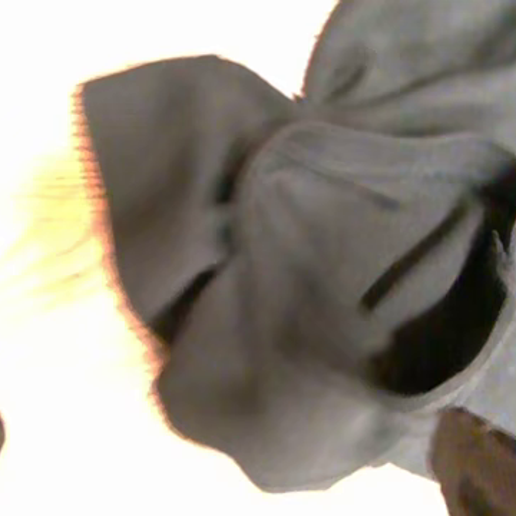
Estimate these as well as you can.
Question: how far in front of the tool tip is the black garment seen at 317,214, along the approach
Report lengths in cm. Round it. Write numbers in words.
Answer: thirteen centimetres

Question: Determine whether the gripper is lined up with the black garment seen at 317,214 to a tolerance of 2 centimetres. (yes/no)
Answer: no

